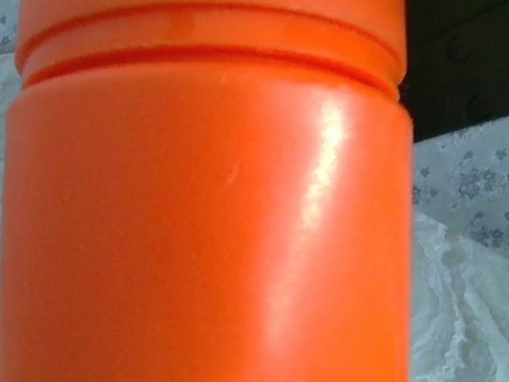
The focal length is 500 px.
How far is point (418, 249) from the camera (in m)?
0.546
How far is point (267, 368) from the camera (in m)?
0.048
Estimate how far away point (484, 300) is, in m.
0.515
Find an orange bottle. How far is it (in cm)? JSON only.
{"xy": [202, 347], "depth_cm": 4.7}
